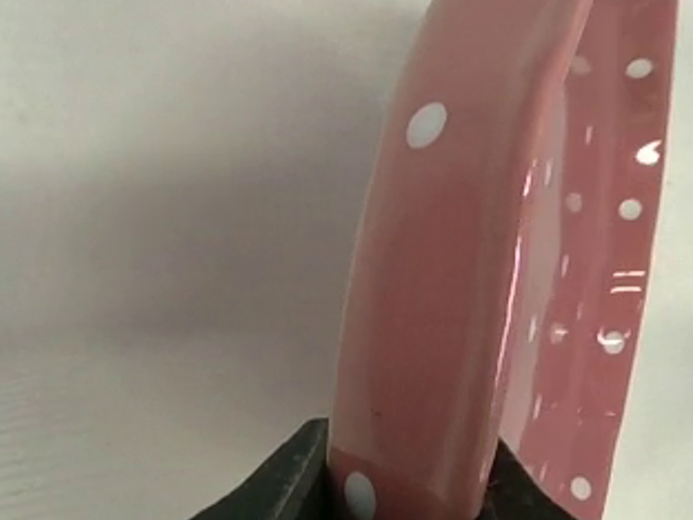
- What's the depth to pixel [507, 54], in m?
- 0.115 m
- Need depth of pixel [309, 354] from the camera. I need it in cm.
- 27.7 cm
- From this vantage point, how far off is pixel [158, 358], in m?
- 0.253 m
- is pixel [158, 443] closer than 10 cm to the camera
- No
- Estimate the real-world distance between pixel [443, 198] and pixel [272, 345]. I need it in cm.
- 16.7 cm
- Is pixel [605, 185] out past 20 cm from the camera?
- Yes
